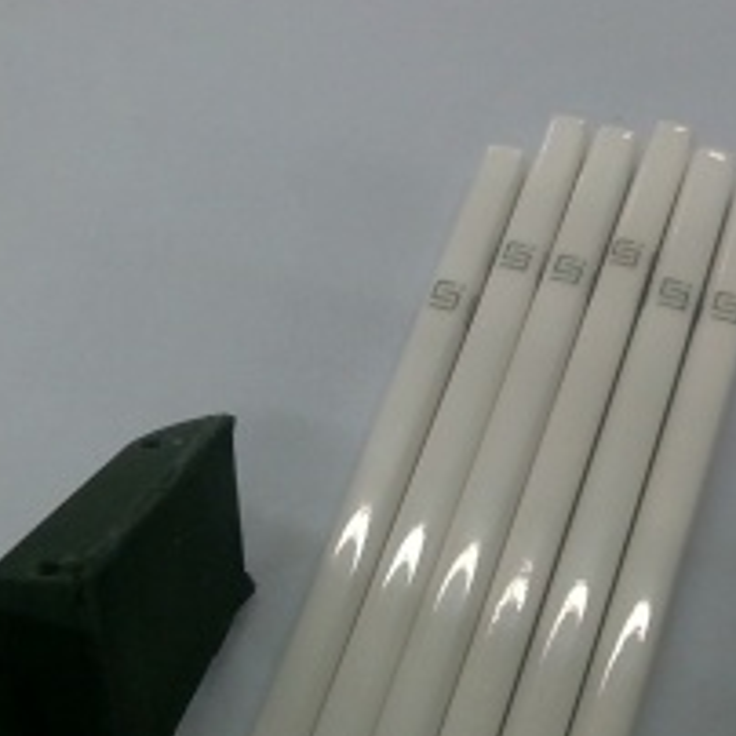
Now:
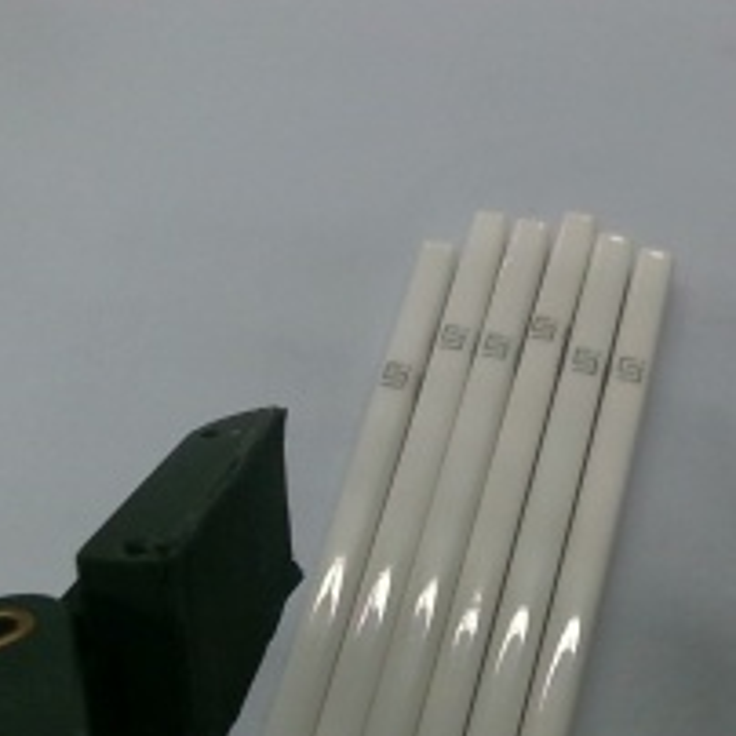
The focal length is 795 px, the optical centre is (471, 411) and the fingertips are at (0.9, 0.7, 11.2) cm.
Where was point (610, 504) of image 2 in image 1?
[696, 461]
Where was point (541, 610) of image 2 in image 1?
[604, 584]
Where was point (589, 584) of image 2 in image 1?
[664, 558]
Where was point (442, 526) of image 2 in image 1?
[490, 476]
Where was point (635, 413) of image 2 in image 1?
[731, 357]
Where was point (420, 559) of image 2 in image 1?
[461, 514]
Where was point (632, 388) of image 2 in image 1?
[728, 328]
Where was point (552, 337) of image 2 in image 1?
[634, 263]
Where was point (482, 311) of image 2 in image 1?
[553, 228]
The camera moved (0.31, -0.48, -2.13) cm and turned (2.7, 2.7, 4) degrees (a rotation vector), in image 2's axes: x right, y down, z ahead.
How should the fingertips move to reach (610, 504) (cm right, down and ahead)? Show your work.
Same point in image 1: (696, 461)
Lens distortion: small
With the camera's turn undone = (696, 461) rotated by (-2.7, -2.7, -4) degrees = (661, 483)
Disparity in x = 661 − 610 = 51 px
Pixels from centre = 661 − 471 = 190 px
Depth = (focal length × move right − pixels from centre × move ahead) ÷ disparity = (795 × 0.31 − 190 × (-2.13)) ÷ 51 = (246.45 − (-404.7)) ÷ 51 = 651.15 ÷ 51 = 12.8 cm
Right of the camera = (x − centre x) × depth ÷ focal length = (610 − 471) × 12.8 ÷ 795 = 2.2 cm
Down from the camera = (y − centre y) × depth ÷ focal length = (504 − 411) × 12.8 ÷ 795 = 1.5 cm
Offset = (right, down, depth) − fingertips = (2.2, 1.5, 12.8) − (0.9, 0.7, 11.2) = (1.3, 0.8, 1.6) cm
Between the fingers? maybe
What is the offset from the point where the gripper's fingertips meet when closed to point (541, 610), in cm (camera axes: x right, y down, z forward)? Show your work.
Same point in image 1: (604, 584)
Lens distortion: small
With the camera's turn undone = (604, 584) rotated by (-2.7, -2.7, -4) degrees = (580, 614)
Disparity in x = 580 − 541 = 39 px
Pixels from centre = 580 − 471 = 109 px
Depth = (focal length × move right − pixels from centre × move ahead) ÷ disparity = (795 × 0.31 − 109 × (-2.13)) ÷ 39 = (246.45 − (-232.17)) ÷ 39 = 478.62 ÷ 39 = 12.3 cm
Right of the camera = (x − centre x) × depth ÷ focal length = (541 − 471) × 12.3 ÷ 795 = 1.1 cm
Down from the camera = (y − centre y) × depth ÷ focal length = (610 − 411) × 12.3 ÷ 795 = 3.1 cm
Offset = (right, down, depth) − fingertips = (1.1, 3.1, 12.3) − (0.9, 0.7, 11.2) = (0.2, 2.4, 1.1) cm
Between the fingers? no
